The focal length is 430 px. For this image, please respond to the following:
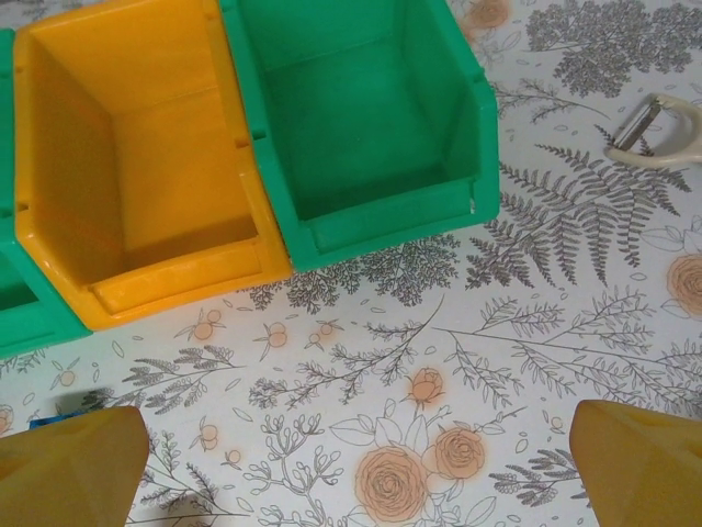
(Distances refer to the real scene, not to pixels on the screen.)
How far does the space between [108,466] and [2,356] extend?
22.2cm

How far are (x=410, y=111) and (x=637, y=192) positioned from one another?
0.514 feet

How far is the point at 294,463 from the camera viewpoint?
0.240m

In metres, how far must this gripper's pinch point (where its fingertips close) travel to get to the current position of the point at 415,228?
0.158

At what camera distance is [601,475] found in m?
0.084

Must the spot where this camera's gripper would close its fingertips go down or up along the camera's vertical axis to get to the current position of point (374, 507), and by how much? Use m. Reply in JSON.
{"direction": "down", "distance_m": 0.096}

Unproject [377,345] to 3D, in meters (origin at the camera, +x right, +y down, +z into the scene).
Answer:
(0.014, 0.049, 0.256)

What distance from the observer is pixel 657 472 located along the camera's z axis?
0.228ft

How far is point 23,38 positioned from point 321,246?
0.211 m

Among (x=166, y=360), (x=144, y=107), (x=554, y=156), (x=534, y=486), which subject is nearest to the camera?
(x=534, y=486)

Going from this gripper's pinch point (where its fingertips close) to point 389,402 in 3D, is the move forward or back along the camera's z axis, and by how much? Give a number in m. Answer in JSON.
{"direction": "forward", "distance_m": 0.152}

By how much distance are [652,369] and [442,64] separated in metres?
0.208

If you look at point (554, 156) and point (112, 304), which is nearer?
point (112, 304)

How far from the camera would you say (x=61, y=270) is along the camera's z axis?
0.218 meters

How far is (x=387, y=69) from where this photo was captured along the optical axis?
309 mm

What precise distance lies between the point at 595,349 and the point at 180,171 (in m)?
0.288

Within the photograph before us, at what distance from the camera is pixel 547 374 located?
24.3 cm

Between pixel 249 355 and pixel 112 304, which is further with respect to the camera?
pixel 249 355

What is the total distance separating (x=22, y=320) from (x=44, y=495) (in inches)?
8.42

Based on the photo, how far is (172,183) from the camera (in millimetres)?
294

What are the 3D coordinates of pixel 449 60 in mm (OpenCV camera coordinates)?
(51, -108, 228)

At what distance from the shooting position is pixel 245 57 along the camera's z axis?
22.6cm

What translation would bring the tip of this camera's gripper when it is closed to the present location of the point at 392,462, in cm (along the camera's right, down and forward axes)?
(2.0, 7.5, 14.3)

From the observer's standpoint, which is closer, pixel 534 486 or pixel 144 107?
pixel 534 486

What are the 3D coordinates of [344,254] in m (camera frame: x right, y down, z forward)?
(-0.005, -0.005, 0.238)

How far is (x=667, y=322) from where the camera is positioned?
24.6cm

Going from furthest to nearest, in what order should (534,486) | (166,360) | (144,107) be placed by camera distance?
(144,107), (166,360), (534,486)
